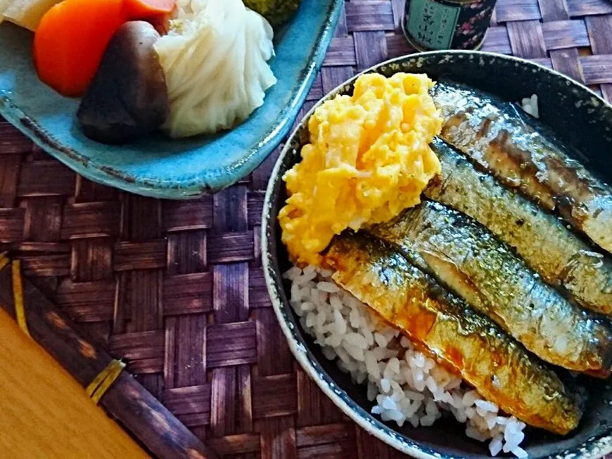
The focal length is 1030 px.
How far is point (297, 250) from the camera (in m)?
0.37
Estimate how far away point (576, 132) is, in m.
0.41
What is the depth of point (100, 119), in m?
0.38
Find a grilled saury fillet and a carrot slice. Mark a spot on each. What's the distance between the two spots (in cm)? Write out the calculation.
Grilled saury fillet: pixel (501, 287), depth ≈ 36.7 cm
Carrot slice: pixel (77, 39), depth ≈ 39.6 cm
Offset in the image plane ≈ 18.4 cm
Depth offset = 39.6 - 36.7 = 2.9 cm
Straight-line distance = √(offset in the image plane² + depth offset²) = √(18.4² + 2.9²) = 18.6 cm
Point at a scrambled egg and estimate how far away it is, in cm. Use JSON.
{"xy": [361, 161], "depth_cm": 37.3}
